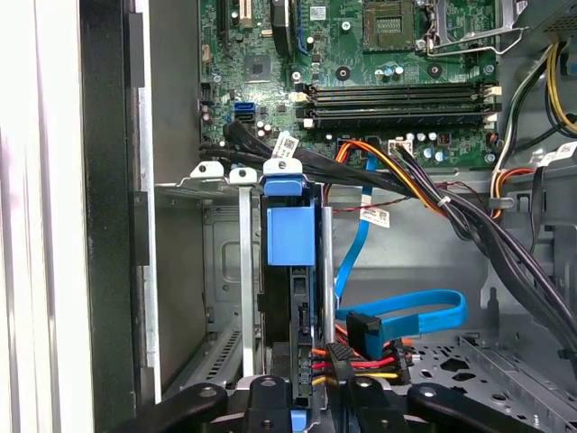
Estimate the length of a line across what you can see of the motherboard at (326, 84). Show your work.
Real size ≈ 23.9 cm
Edges: (201, 84), (497, 84)
Apparent size = 497 − 201 = 296 px
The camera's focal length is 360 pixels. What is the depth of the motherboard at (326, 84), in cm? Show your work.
Depth = focal length × real size / apparent size = 360 × 23.9 / 296 = 29.1 cm
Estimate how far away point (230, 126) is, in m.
0.26
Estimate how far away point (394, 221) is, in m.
0.32
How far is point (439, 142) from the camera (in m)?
0.29
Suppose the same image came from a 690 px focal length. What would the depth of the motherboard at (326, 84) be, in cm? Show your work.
Depth = focal length × real size / apparent size = 690 × 23.9 / 296 = 55.7 cm
